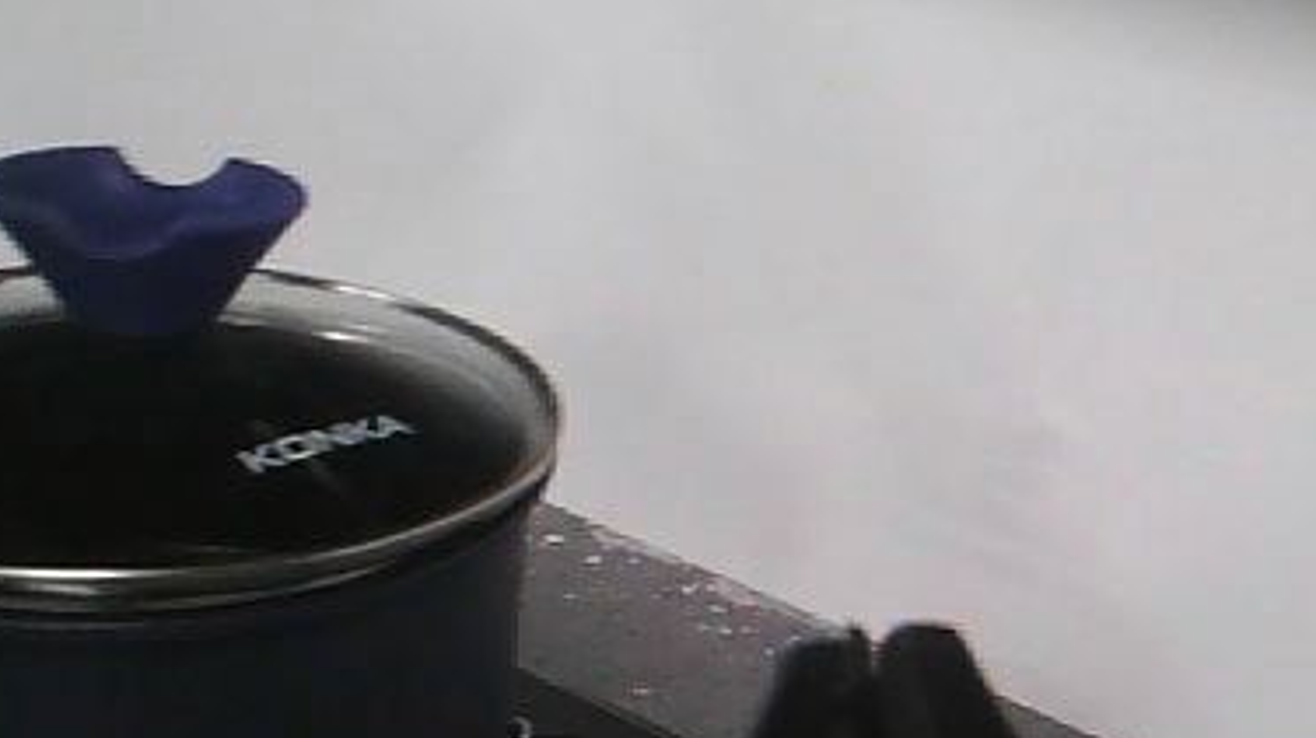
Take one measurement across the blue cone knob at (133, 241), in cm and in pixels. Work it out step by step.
Actual size ≈ 3.4 cm
Edges: (126, 333), (139, 176)
Apparent size = √((139 - 126)² + (333 - 176)²) = 158 px
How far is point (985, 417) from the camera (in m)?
0.567
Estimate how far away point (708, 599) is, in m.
0.608
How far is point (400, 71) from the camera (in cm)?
64.6
